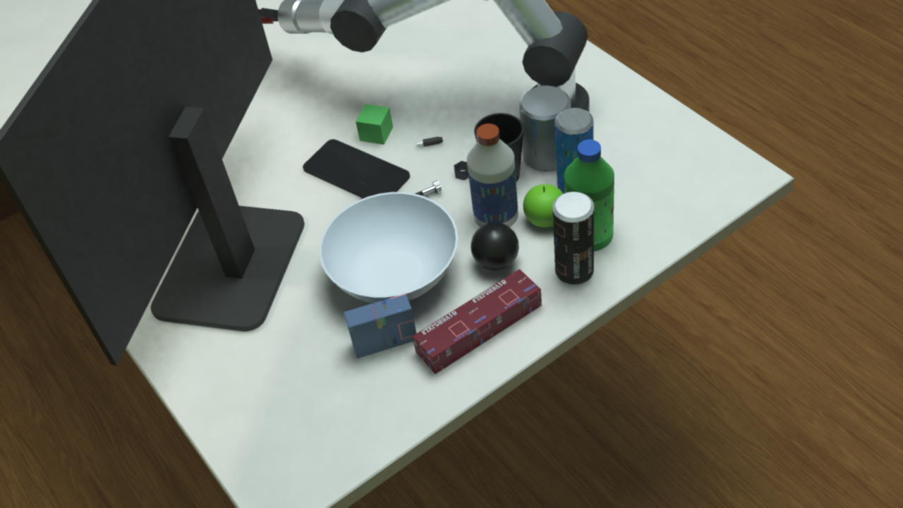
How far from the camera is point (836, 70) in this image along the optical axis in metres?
2.747

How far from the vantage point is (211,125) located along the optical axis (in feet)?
4.646

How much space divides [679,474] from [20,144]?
4.693ft

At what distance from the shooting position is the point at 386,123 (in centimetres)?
166.2

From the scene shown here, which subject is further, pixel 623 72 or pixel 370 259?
pixel 623 72

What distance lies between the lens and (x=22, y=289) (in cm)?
253.1

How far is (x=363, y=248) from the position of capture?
59.50 inches

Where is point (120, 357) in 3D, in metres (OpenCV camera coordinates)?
(-0.388, 0.121, 1.249)

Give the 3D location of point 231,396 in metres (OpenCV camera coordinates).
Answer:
(-0.286, 0.185, 1.383)

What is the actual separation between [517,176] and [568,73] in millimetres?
167

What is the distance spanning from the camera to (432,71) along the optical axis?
1772 mm

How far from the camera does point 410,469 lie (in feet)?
6.925

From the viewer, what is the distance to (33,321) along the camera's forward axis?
246.2 cm

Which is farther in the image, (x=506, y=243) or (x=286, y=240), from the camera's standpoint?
(x=286, y=240)

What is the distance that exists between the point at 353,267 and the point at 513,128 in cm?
31.2

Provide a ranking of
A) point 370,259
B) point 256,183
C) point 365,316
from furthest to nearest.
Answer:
point 256,183 → point 370,259 → point 365,316

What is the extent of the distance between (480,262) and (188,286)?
414mm
